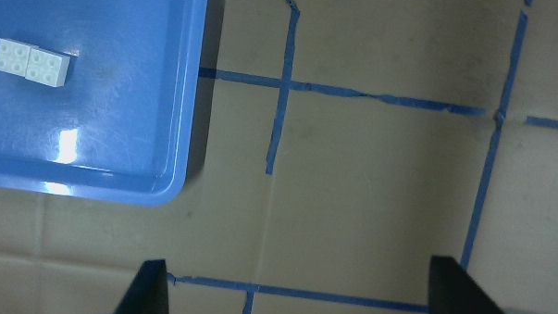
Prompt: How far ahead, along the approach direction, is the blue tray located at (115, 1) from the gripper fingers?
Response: 30.0 cm.

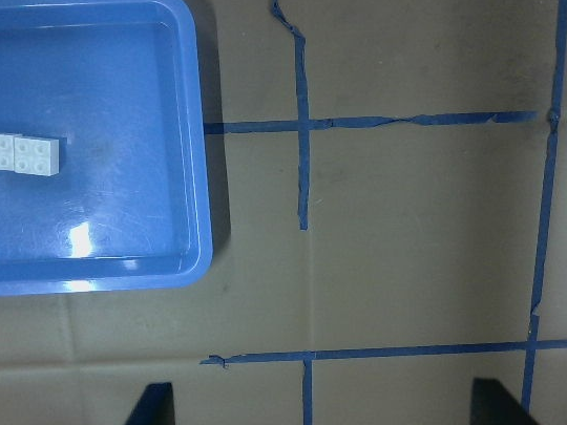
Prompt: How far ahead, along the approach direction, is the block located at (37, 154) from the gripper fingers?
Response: 28.9 cm.

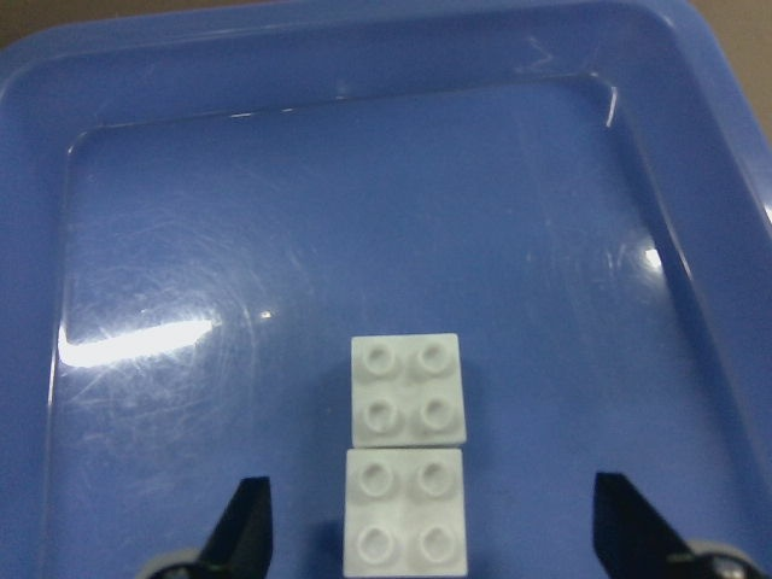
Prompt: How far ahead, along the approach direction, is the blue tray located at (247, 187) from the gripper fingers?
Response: 6.0 cm.

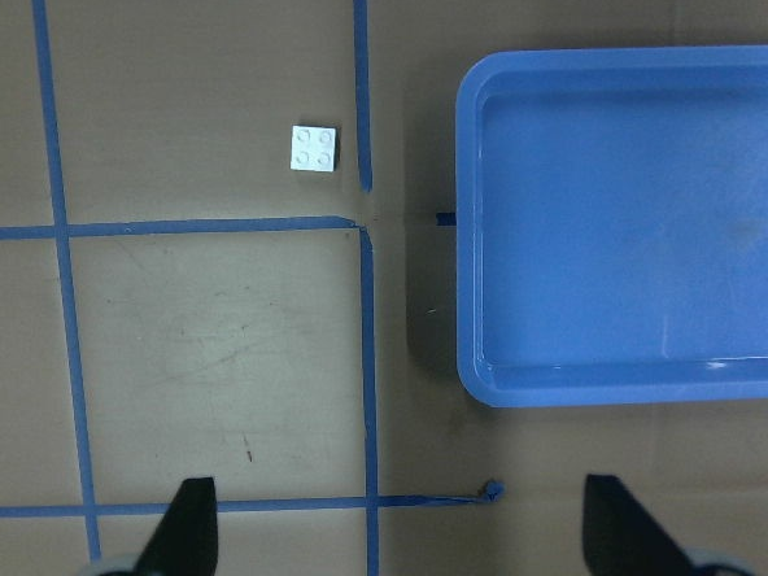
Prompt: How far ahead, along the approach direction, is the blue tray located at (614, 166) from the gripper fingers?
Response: 32.5 cm.

